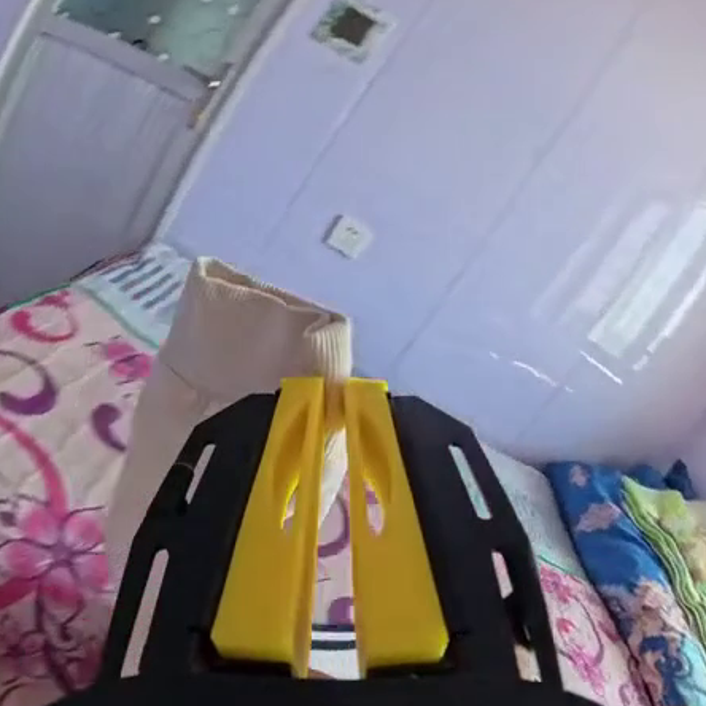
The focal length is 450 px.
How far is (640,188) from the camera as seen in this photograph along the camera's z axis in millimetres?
1316

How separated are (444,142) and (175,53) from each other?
3.005ft

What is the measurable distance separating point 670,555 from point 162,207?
191.3cm

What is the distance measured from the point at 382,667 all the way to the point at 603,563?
1.35m

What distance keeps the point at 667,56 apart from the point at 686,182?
0.46 meters

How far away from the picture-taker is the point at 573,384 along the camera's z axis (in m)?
1.54

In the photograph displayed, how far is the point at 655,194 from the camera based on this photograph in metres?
1.32

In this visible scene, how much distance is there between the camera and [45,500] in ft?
1.36

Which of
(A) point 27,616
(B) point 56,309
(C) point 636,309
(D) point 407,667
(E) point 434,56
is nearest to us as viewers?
(D) point 407,667

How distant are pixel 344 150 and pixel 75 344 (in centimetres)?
98.5

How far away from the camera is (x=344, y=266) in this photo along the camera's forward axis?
142.0 centimetres

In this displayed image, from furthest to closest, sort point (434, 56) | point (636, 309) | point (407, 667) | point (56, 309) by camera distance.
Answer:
point (636, 309)
point (434, 56)
point (56, 309)
point (407, 667)

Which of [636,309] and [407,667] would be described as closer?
[407,667]

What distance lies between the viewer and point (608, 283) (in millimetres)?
1429

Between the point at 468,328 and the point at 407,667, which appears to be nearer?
the point at 407,667

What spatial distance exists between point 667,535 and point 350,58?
1755mm

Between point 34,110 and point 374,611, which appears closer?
point 374,611

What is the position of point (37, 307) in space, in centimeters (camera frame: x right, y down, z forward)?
(-56.0, -8.7, 67.6)

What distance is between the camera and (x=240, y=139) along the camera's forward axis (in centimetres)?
129.5

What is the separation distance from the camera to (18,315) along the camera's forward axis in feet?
2.07

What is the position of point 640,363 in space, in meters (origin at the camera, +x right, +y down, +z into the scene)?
(1.108, 0.028, 1.523)

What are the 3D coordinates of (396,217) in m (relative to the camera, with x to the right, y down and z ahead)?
(0.138, -0.428, 1.372)

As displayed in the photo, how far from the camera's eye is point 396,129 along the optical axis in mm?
1284
